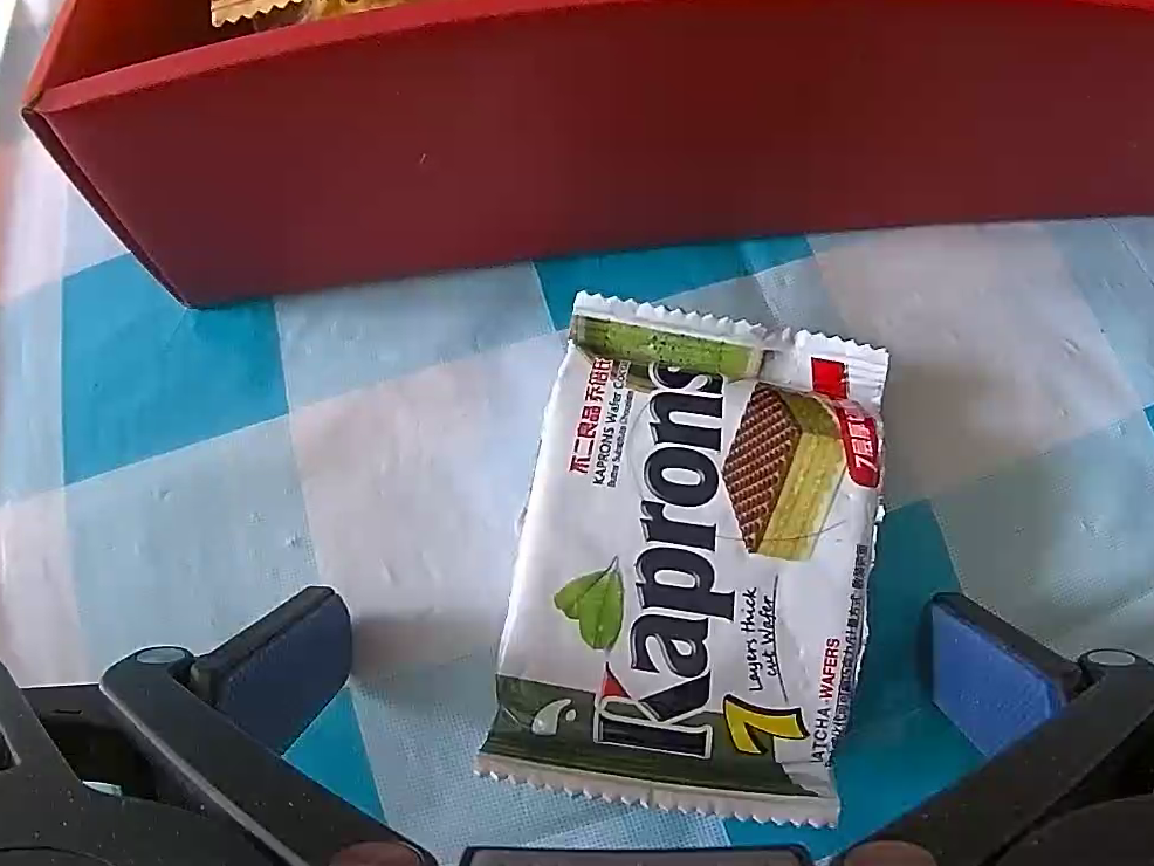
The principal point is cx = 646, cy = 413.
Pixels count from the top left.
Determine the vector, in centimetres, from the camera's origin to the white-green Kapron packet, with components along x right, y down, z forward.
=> (0.7, 2.8, 13.3)
